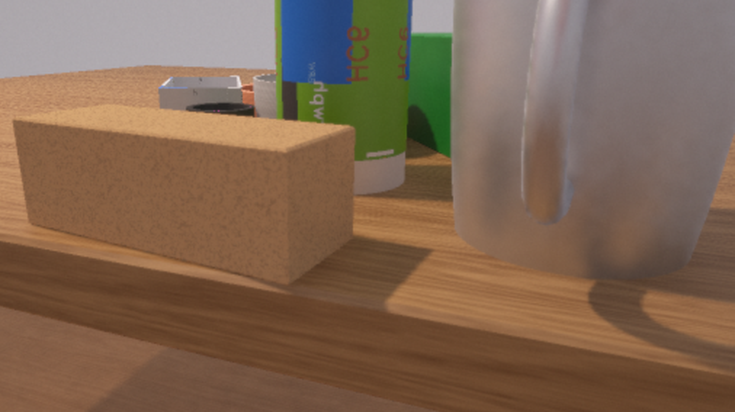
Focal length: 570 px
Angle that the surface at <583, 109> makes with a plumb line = 3°
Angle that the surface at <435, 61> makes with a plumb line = 0°
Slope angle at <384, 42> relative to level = 90°
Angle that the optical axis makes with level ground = 17°
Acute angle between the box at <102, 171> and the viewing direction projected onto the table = 67°
